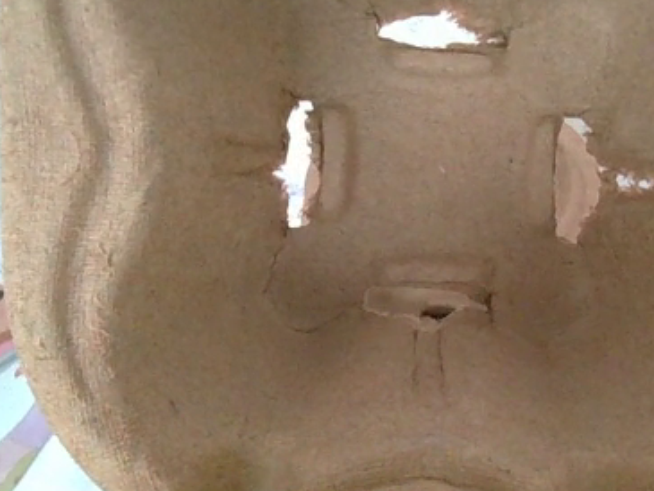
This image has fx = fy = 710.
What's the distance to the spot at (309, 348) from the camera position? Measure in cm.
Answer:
10.9
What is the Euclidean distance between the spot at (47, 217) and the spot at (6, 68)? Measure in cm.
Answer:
1.7
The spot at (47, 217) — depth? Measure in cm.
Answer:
8.5
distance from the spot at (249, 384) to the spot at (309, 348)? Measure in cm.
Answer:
1.3
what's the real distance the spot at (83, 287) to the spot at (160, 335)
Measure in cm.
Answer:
1.2
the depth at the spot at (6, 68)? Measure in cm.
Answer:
8.4
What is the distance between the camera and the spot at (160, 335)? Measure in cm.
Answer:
9.2
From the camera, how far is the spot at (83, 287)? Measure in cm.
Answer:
8.6
